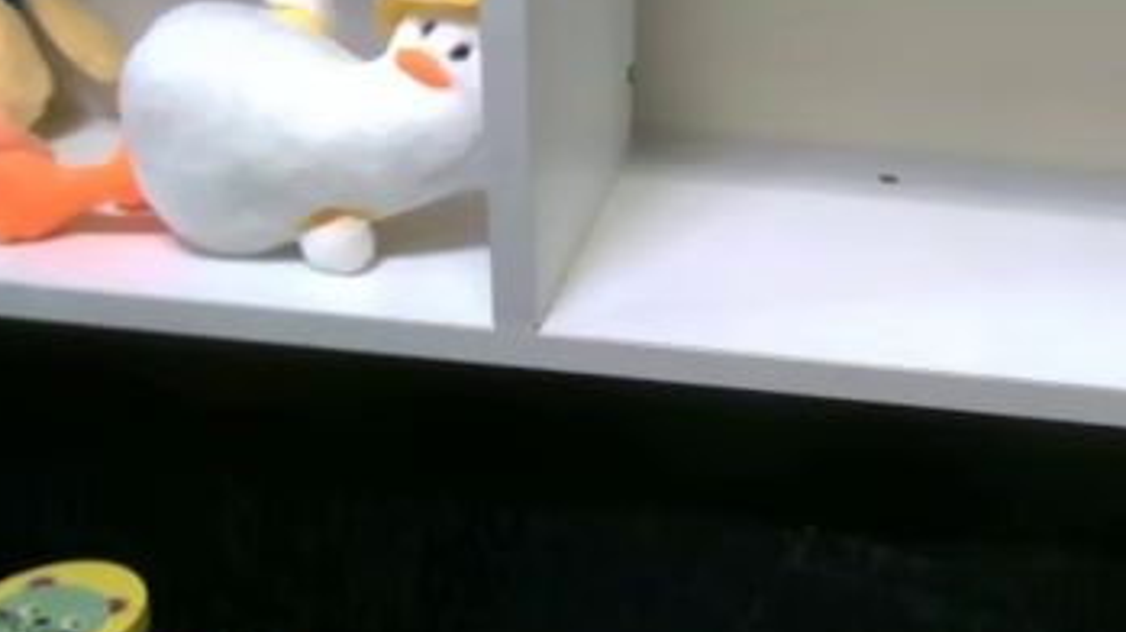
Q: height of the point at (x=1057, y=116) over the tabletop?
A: 114 mm
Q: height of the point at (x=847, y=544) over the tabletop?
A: 0 mm
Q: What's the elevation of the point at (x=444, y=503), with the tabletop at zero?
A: 0 mm
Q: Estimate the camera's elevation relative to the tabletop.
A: 237 mm
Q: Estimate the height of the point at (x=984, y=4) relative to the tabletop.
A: 157 mm
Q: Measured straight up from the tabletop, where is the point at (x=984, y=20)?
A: 151 mm
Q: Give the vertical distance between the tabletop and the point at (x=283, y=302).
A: 90 mm
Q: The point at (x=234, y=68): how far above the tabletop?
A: 149 mm
